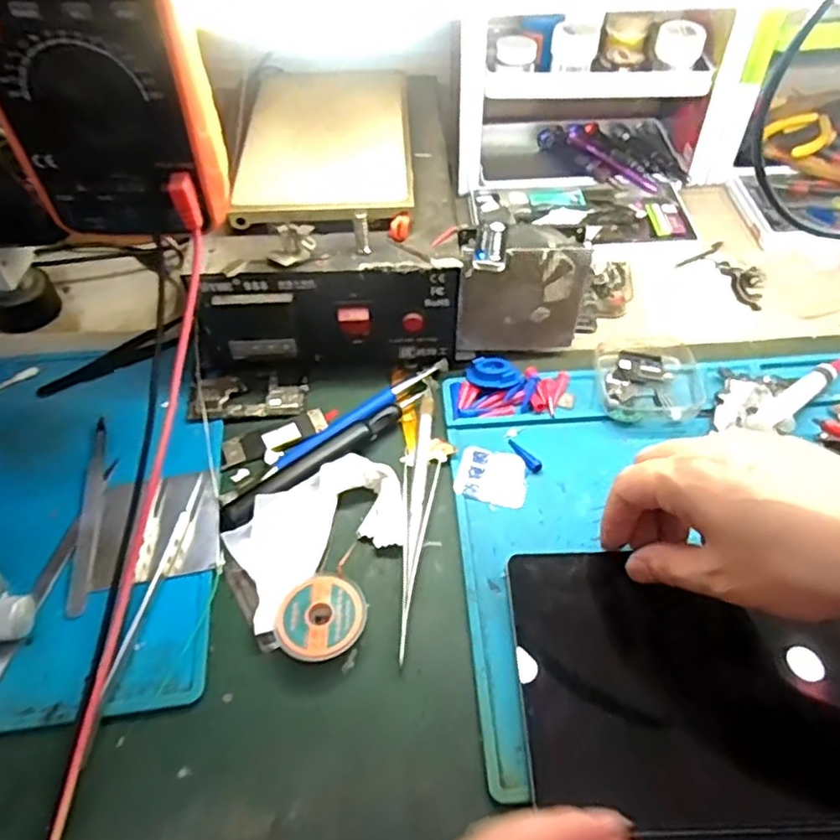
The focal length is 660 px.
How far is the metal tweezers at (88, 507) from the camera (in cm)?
37.7
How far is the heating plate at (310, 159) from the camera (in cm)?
44.5
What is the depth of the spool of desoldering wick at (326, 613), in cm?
33.0
